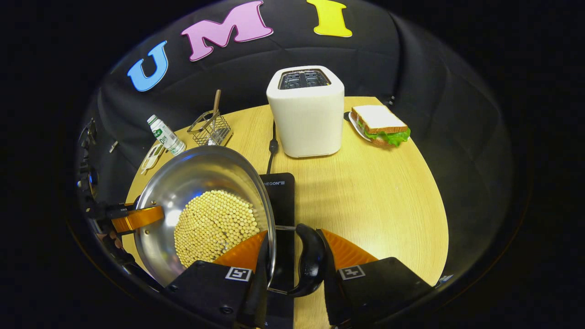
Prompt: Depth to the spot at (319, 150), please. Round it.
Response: 28 centimeters from the camera.

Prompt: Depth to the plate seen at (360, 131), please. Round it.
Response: 31 centimeters from the camera.

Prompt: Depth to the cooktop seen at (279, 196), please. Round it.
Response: 22 centimeters from the camera.

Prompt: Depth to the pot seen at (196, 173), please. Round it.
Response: 21 centimeters from the camera.

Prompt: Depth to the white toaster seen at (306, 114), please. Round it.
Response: 21 centimeters from the camera.

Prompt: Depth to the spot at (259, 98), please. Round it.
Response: 60 centimeters from the camera.

